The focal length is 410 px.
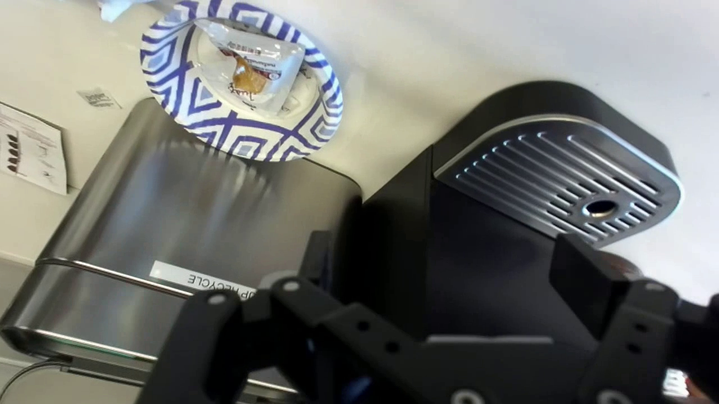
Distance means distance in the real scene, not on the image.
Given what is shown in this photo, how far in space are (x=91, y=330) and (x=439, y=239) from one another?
260mm

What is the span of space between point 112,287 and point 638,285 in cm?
31.2

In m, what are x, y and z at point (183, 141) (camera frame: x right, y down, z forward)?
(-0.158, -0.055, 0.365)

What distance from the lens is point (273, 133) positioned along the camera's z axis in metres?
0.372

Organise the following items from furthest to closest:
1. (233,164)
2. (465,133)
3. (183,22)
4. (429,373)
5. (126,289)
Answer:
(233,164) > (465,133) > (126,289) > (183,22) > (429,373)

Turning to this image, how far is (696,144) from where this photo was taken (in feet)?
1.126

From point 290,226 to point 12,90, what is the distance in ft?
0.975

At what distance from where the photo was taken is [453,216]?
36.4 cm

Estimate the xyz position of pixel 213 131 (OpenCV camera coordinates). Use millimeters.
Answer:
(-131, -63, 363)

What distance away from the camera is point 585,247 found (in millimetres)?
139

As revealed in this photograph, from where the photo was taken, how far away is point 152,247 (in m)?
0.317

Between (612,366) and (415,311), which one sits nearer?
(612,366)

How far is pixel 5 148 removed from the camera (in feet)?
1.521

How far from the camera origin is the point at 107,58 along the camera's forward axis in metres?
0.349

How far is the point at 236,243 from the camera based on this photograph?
35.2cm

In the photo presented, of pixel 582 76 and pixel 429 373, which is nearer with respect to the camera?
pixel 429 373

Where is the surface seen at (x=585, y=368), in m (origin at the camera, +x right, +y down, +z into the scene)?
(0.041, 0.031, 0.076)

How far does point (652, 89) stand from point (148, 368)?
42.1 centimetres

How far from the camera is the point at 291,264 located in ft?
1.211

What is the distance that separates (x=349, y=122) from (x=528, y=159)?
15.7 centimetres

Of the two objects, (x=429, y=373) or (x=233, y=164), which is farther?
(x=233, y=164)

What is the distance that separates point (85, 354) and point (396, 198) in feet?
0.920

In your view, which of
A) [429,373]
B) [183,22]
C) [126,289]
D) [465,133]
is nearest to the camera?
[429,373]
